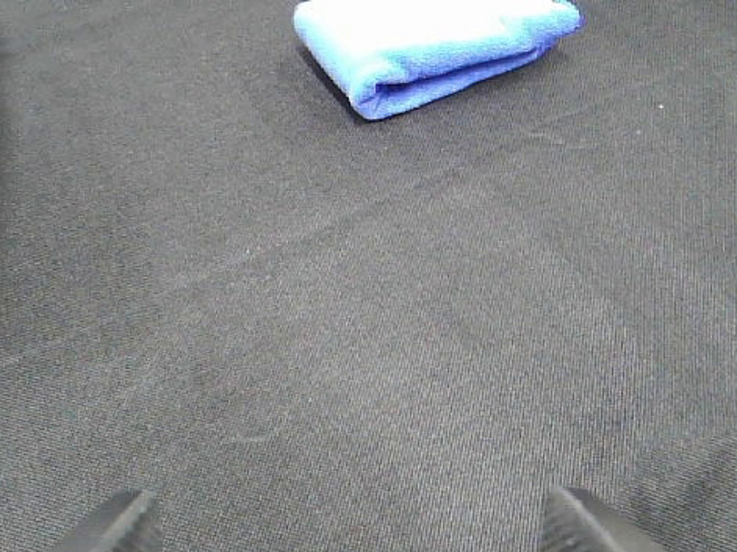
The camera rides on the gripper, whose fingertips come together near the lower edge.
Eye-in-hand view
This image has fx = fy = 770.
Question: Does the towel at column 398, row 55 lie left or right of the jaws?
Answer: Right.

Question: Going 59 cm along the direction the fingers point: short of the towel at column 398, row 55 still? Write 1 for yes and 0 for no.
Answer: 0

